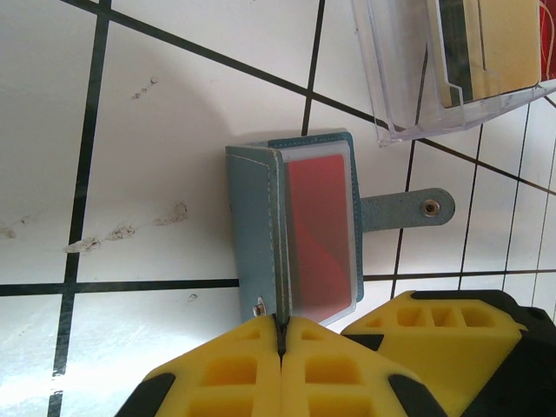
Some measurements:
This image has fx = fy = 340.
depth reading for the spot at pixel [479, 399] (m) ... 0.12
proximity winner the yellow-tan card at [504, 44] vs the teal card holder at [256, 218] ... teal card holder
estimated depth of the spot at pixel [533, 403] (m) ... 0.12
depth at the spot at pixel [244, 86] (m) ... 0.16
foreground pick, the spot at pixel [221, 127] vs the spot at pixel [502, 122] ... spot at pixel [221, 127]
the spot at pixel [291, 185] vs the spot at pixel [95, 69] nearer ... spot at pixel [95, 69]
